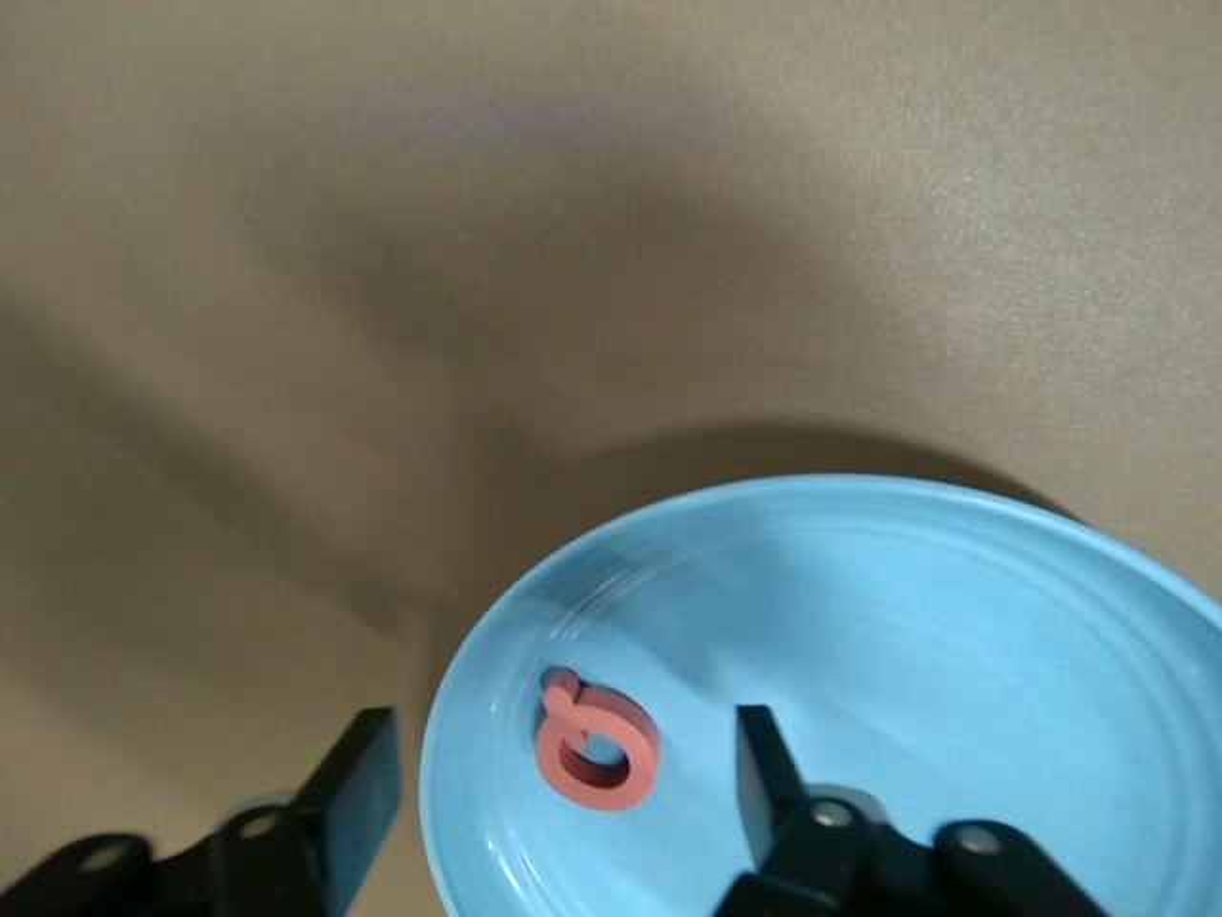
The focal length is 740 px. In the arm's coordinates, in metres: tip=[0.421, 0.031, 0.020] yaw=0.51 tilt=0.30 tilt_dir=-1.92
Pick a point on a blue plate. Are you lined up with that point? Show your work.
Blue plate: at (957, 650)
Spot straight below the gripper: (585, 687)
Offset right in the image ~ 0.083 m
Offset up in the image ~ 0.019 m
Image right, in the arm's axes = (cos(yaw), sin(yaw)) = (cos(0.51), sin(0.51)) = (0.873, 0.488)
Image up, in the arm's axes = (-sin(yaw), cos(yaw)) = (-0.488, 0.873)
Move = offset right * image right + offset up * image up = 0.083 * (0.873, 0.488) + 0.019 * (-0.488, 0.873) = (0.063, 0.057) m
Target = tip + move = (0.421, 0.031) + (0.063, 0.057) = (0.484, 0.088) m
Distance to move = sqrt(0.063**2 + 0.057**2) = 0.085 m
Lined up (within 0.02 m)? 0.085 >= 0.02, so no
